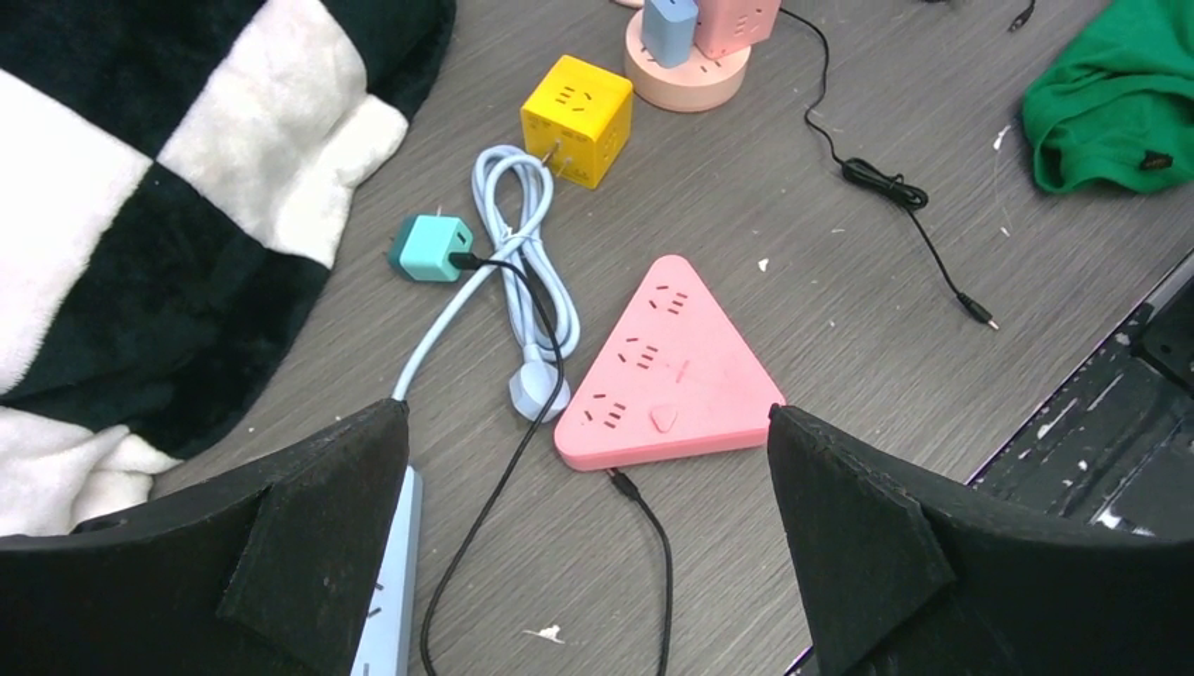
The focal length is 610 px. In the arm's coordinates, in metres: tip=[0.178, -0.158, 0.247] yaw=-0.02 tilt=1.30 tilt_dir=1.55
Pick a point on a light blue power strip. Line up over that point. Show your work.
Light blue power strip: pixel (383, 651)
Where the gripper would land: (590, 535)
Error right in the image ~ -0.108 m
Error up in the image ~ -0.061 m
Image right, in the arm's axes = (cos(yaw), sin(yaw)) = (cos(-0.02), sin(-0.02)) = (1.000, -0.020)
Image up, in the arm's axes = (-sin(yaw), cos(yaw)) = (0.020, 1.000)
Move = error right * image right + error up * image up = -0.108 * (1.000, -0.020) + (-0.061) * (0.020, 1.000) = (-0.109, -0.059) m
Target = tip + move = (0.178, -0.158) + (-0.109, -0.059) = (0.069, -0.217) m
Length of the move = sqrt((-0.109)**2 + (-0.059)**2) = 0.124 m
Lined up to begin with (within 0.02 m)? 0.124 >= 0.02, so no
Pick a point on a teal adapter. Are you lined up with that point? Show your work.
Teal adapter: pixel (432, 238)
Where the gripper would land: (590, 535)
Error right in the image ~ -0.106 m
Error up in the image ~ 0.185 m
Image right, in the arm's axes = (cos(yaw), sin(yaw)) = (cos(-0.02), sin(-0.02)) = (1.000, -0.020)
Image up, in the arm's axes = (-sin(yaw), cos(yaw)) = (0.020, 1.000)
Move = error right * image right + error up * image up = -0.106 * (1.000, -0.020) + 0.185 * (0.020, 1.000) = (-0.102, 0.187) m
Target = tip + move = (0.178, -0.158) + (-0.102, 0.187) = (0.076, 0.029) m
Length of the move = sqrt((-0.102)**2 + 0.187**2) = 0.213 m
Lined up (within 0.02 m)? 0.213 >= 0.02, so no
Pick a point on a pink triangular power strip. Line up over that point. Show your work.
Pink triangular power strip: pixel (677, 393)
Where the gripper would land: (590, 535)
Error right in the image ~ 0.050 m
Error up in the image ~ 0.076 m
Image right, in the arm's axes = (cos(yaw), sin(yaw)) = (cos(-0.02), sin(-0.02)) = (1.000, -0.020)
Image up, in the arm's axes = (-sin(yaw), cos(yaw)) = (0.020, 1.000)
Move = error right * image right + error up * image up = 0.050 * (1.000, -0.020) + 0.076 * (0.020, 1.000) = (0.052, 0.075) m
Target = tip + move = (0.178, -0.158) + (0.052, 0.075) = (0.230, -0.083) m
Length of the move = sqrt(0.052**2 + 0.075**2) = 0.091 m
Lined up to begin with (within 0.02 m)? 0.091 >= 0.02, so no
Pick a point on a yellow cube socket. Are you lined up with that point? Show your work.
Yellow cube socket: pixel (577, 104)
Where the gripper would land: (590, 535)
Error right in the image ~ -0.010 m
Error up in the image ~ 0.275 m
Image right, in the arm's axes = (cos(yaw), sin(yaw)) = (cos(-0.02), sin(-0.02)) = (1.000, -0.020)
Image up, in the arm's axes = (-sin(yaw), cos(yaw)) = (0.020, 1.000)
Move = error right * image right + error up * image up = -0.010 * (1.000, -0.020) + 0.275 * (0.020, 1.000) = (-0.004, 0.275) m
Target = tip + move = (0.178, -0.158) + (-0.004, 0.275) = (0.174, 0.117) m
Length of the move = sqrt((-0.004)**2 + 0.275**2) = 0.275 m
Lined up (within 0.02 m)? 0.275 >= 0.02, so no
